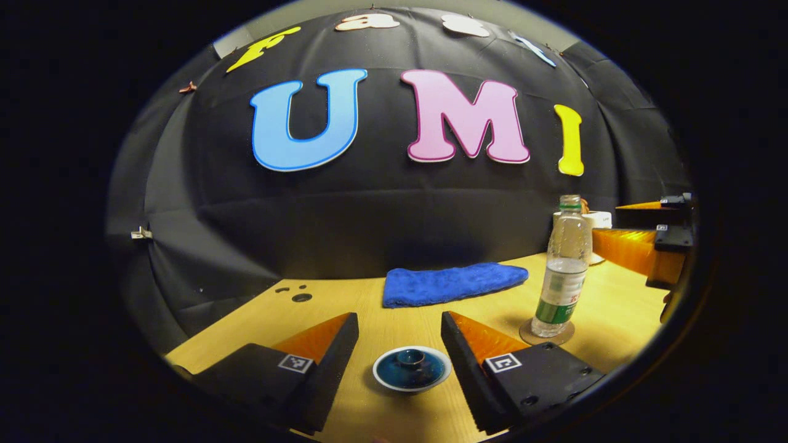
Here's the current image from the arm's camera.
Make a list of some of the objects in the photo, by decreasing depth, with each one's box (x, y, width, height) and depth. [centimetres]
1. blue towel: [383, 263, 146, 45], 43.6 cm
2. pink letter M: [401, 70, 128, 94], 37.5 cm
3. blue letter U: [251, 69, 116, 103], 37.4 cm

